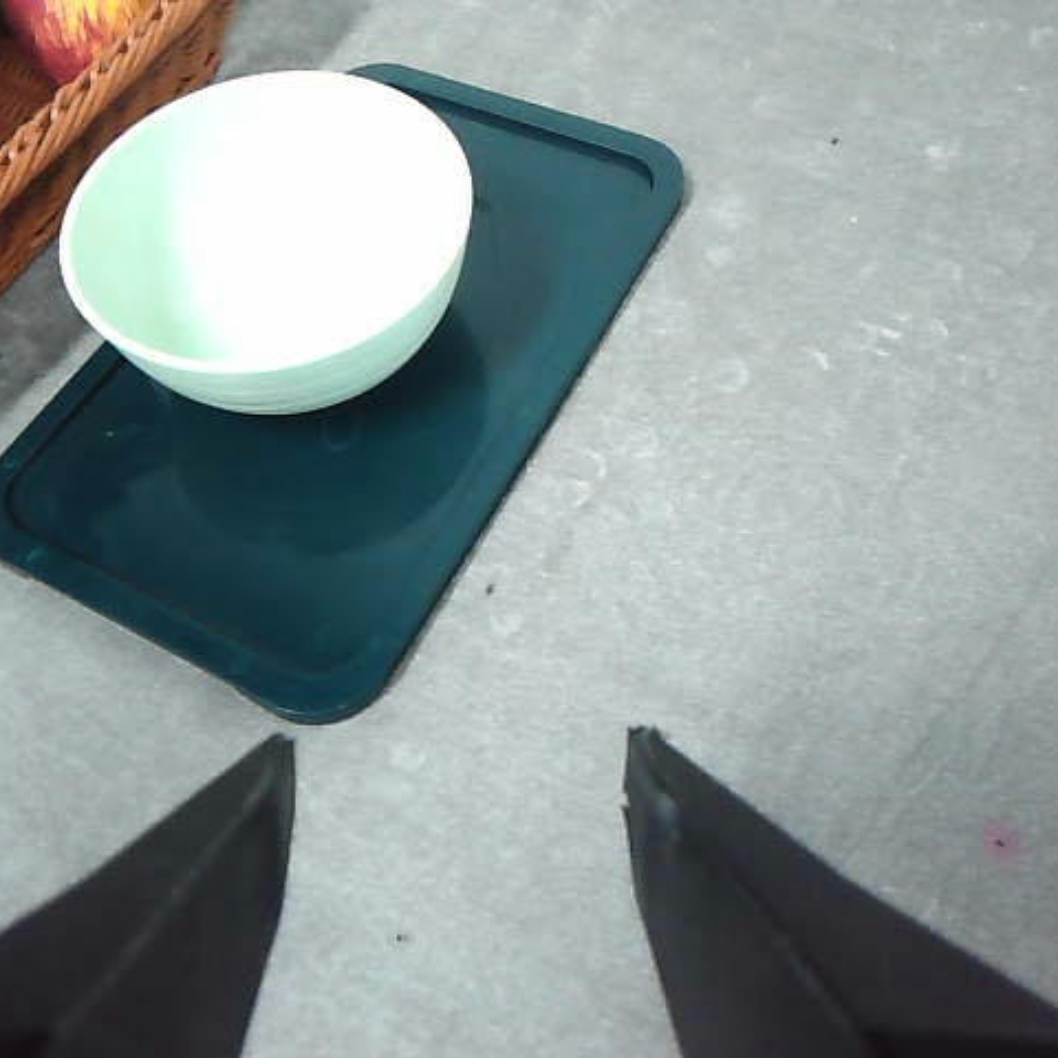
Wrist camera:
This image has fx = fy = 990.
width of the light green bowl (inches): 4.9
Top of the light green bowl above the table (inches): 2.7
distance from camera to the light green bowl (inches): 14.4
